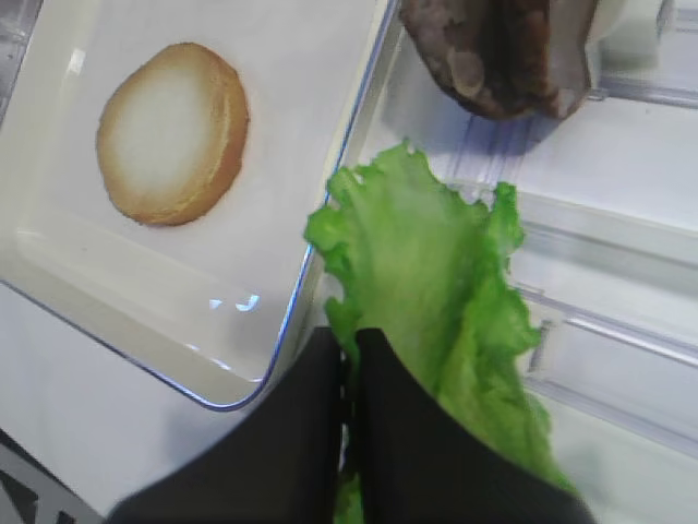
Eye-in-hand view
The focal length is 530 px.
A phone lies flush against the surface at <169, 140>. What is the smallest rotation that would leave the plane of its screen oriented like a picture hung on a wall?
89°.
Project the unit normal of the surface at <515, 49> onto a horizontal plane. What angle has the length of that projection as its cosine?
19°.
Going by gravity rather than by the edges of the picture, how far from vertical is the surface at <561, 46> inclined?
3°.
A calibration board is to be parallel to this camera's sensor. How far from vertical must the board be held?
61°.
